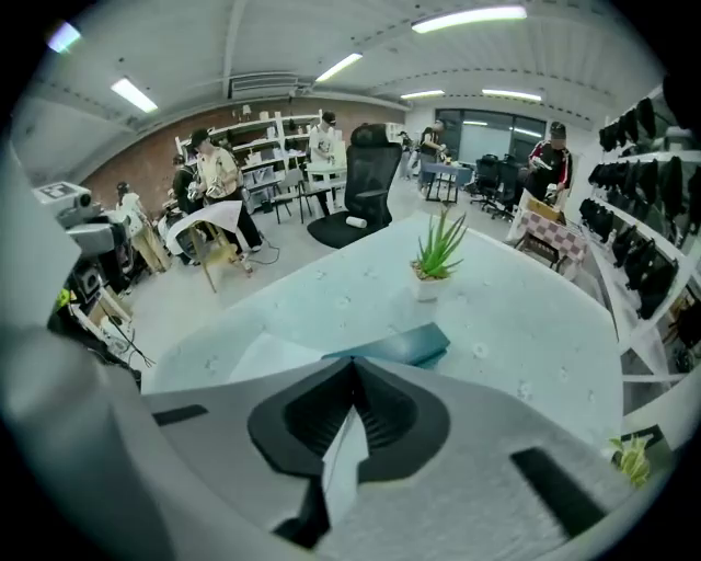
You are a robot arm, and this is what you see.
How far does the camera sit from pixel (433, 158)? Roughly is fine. 2.55 m
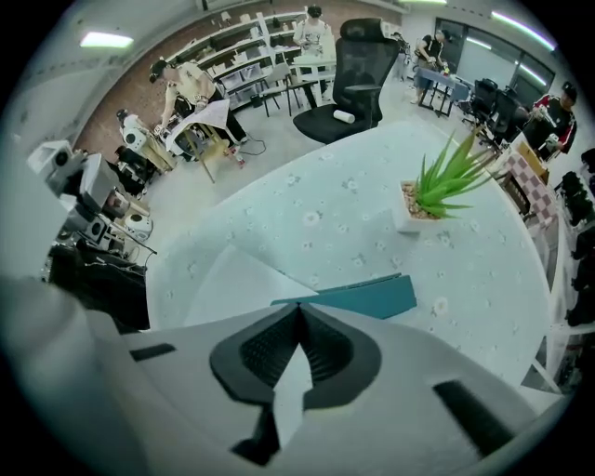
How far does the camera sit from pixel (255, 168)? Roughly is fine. 1.45 m
